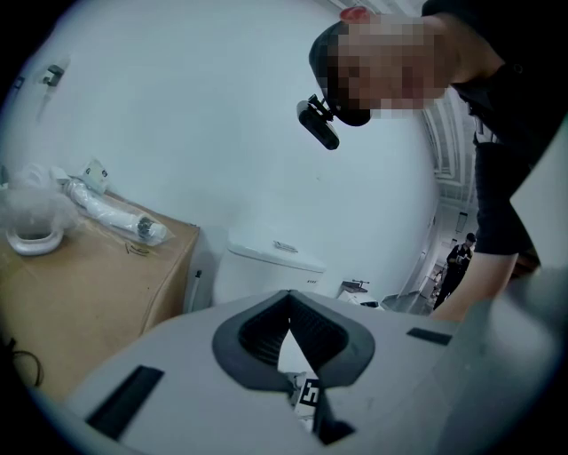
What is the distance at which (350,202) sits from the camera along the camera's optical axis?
0.72 meters

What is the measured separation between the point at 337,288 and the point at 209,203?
97.0 centimetres

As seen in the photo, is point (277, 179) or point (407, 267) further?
point (407, 267)

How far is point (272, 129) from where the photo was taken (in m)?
0.47

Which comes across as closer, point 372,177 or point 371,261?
point 372,177

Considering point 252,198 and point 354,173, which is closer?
point 252,198

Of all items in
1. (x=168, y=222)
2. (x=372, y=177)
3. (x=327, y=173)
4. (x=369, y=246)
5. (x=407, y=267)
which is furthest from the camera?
(x=407, y=267)

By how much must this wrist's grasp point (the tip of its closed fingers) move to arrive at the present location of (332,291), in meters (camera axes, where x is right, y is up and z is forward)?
(0.335, -0.423, 0.781)

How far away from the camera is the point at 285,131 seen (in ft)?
1.60

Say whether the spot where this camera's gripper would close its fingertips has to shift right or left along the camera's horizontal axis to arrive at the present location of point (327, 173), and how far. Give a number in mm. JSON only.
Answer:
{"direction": "right", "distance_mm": 201}

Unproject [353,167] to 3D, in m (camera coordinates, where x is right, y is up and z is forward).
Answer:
(0.384, 0.334, 0.671)

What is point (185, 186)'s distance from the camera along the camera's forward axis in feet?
1.32

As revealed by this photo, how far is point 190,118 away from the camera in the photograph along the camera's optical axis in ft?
1.11

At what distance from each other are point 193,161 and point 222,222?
25.1cm

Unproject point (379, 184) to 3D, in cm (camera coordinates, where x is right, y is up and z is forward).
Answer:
(65.7, 29.6, 80.2)

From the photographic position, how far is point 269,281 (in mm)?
392

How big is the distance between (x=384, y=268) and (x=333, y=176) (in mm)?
1217

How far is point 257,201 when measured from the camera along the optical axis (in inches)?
20.58

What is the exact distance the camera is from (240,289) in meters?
0.36

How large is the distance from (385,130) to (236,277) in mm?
1267

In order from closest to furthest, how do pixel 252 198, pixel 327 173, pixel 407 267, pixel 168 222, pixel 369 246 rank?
1. pixel 168 222
2. pixel 252 198
3. pixel 327 173
4. pixel 369 246
5. pixel 407 267

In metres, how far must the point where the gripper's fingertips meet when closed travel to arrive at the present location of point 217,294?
0.34

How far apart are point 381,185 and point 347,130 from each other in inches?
18.45

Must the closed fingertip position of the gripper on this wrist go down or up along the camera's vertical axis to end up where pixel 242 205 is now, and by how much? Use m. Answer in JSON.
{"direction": "up", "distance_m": 0.135}

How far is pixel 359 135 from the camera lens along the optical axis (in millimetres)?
635

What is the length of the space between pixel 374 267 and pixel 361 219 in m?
0.60

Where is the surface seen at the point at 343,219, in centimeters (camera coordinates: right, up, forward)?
(33.1, 4.4, 73.3)
